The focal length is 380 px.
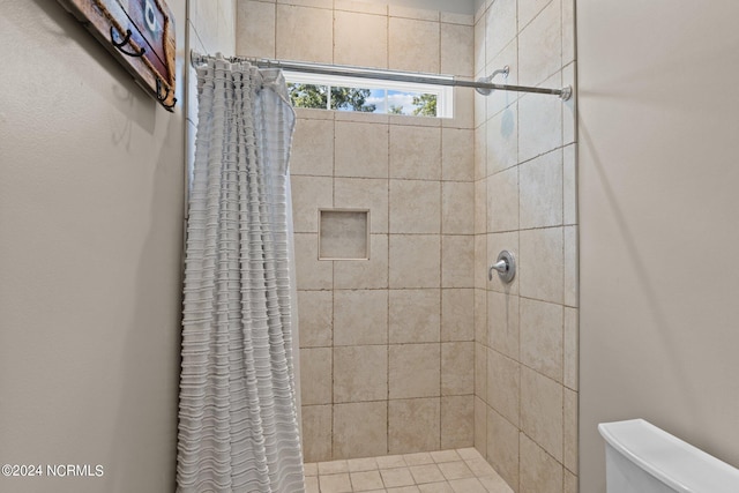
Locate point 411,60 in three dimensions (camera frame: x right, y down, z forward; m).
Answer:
(0.26, -1.16, 2.35)

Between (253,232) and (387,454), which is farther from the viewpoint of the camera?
(387,454)

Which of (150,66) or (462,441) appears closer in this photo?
(150,66)

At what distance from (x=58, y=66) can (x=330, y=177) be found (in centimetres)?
169

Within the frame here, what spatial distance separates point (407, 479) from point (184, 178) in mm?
1877

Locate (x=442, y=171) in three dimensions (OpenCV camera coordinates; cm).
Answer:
(46, -47, 236)

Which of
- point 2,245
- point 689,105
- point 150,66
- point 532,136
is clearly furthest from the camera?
point 532,136

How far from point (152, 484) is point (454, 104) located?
7.70 feet

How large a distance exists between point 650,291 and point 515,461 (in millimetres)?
1210

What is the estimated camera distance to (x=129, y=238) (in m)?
0.83

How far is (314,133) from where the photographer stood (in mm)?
2223

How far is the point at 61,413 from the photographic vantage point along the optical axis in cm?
58

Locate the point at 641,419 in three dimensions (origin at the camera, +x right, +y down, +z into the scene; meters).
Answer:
(0.83, 0.53, 1.16)

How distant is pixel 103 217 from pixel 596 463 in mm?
1709

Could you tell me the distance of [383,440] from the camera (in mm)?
2256

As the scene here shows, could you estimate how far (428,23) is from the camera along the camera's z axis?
237cm

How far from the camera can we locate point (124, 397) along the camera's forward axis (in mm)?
804

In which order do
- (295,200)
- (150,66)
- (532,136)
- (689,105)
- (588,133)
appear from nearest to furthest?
(150,66)
(689,105)
(588,133)
(532,136)
(295,200)

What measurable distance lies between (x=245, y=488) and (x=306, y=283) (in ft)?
4.05

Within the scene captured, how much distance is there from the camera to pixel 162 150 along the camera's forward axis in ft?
3.38

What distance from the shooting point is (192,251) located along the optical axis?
3.65 ft

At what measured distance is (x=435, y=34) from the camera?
238 cm
